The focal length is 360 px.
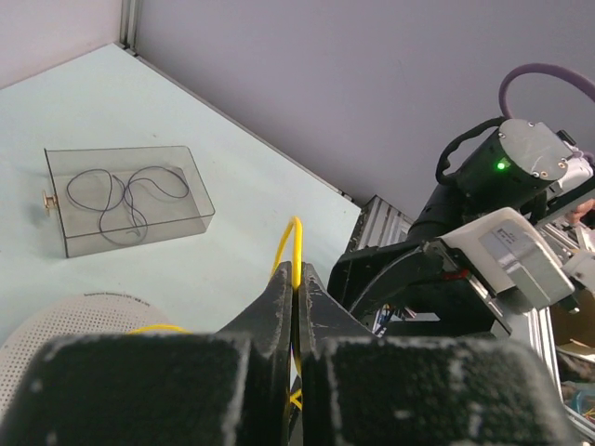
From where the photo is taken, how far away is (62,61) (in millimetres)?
742

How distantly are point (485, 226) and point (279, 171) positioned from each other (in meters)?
0.66

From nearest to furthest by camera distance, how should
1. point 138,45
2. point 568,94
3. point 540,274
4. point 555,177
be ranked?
point 540,274, point 555,177, point 568,94, point 138,45

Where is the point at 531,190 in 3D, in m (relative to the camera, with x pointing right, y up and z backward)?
(0.164, 0.025, -0.256)

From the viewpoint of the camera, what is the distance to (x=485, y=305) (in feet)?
0.79

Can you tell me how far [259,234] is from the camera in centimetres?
71.7

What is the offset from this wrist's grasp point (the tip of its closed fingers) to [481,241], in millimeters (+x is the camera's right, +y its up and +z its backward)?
(112, 8, -70)

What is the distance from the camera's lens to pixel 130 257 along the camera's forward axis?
57.8 cm

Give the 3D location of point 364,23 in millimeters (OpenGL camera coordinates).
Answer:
(122, 385, -687)

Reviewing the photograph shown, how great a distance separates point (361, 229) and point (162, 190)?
0.45m

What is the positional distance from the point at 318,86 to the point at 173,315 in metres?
0.56

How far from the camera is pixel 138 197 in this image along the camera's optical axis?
0.64 m

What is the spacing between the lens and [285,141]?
36.68 inches

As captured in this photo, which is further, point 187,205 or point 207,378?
point 187,205

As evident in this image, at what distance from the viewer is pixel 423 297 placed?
0.28m

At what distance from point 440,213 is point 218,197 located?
19.98 inches

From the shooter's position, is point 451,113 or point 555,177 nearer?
point 555,177

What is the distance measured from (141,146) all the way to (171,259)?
0.836 feet

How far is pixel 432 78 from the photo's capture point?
0.71m

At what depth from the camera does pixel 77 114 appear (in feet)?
2.25

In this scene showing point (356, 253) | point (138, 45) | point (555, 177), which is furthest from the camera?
point (138, 45)

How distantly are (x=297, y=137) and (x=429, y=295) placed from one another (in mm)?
703

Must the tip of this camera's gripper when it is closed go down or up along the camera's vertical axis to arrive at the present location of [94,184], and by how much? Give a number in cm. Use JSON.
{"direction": "up", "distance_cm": 8.9}

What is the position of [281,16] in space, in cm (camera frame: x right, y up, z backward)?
(-4.0, 42.8, -73.7)

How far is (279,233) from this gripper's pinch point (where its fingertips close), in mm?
593

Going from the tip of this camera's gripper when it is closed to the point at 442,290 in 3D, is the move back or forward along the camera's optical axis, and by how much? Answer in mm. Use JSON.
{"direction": "forward", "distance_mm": 110}

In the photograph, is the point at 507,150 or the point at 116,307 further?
the point at 116,307
